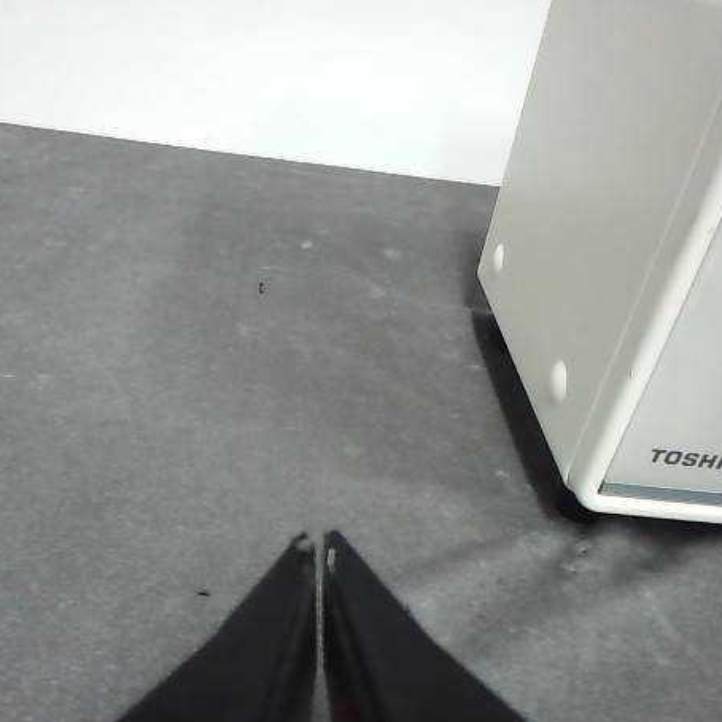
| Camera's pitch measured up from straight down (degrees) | 59° |
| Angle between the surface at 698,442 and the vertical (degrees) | 1° |
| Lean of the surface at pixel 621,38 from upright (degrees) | 0° |
